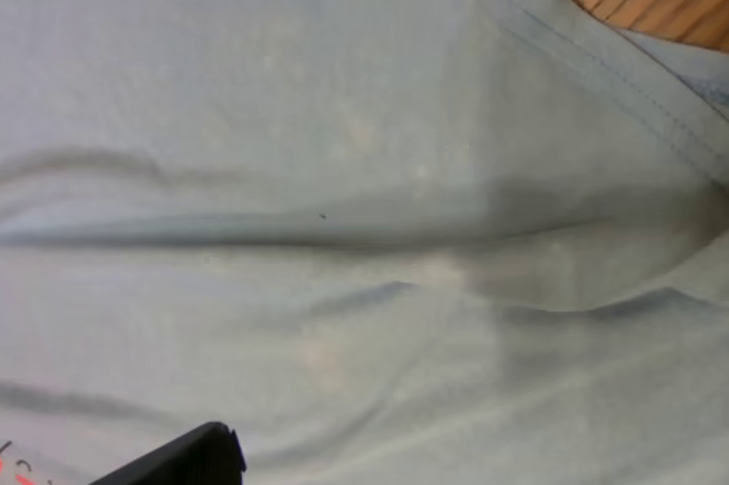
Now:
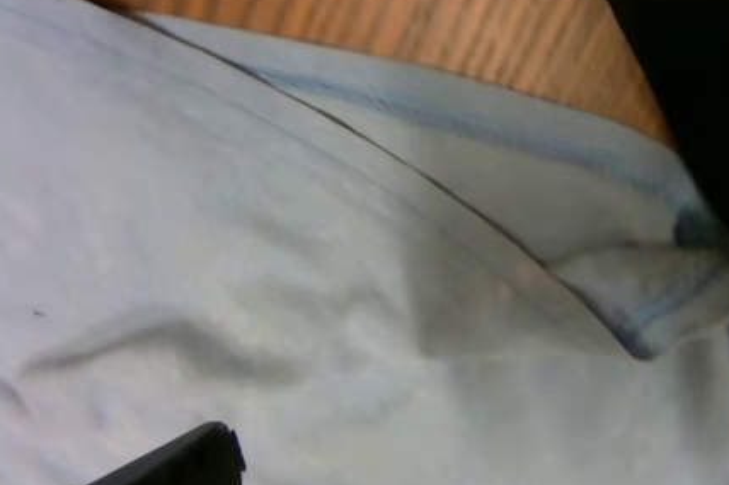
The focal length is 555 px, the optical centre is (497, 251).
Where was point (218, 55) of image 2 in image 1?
out of view
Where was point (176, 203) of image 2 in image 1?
[471, 50]
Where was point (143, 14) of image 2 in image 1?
out of view
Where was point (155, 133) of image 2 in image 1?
out of view
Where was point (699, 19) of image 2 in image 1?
out of view
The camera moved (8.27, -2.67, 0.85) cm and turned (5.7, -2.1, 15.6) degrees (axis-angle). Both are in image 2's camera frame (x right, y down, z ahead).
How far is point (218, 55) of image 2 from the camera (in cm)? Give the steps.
Match in image 1: out of view, so can't triangulate
Depth ~ 15.1 cm
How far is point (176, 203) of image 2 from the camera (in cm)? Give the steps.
Match in image 1: (471, 50)
Lens distortion: small
Corrected for the turn = (471, 50) rotated by (-5.7, 2.1, -15.6) degrees = (448, 121)
Disparity in x = 448 - 176 = 272 px
Pixels from centre = 448 - 497 = -49 px
Depth = (focal length * move right - pixels from centre * move ahead) / disparity = (555 * 8.27 - (-49) * 0.85) / 272 = (4589.85 - (-41.65)) / 272 = 4631.5 / 272 = 17.0 cm
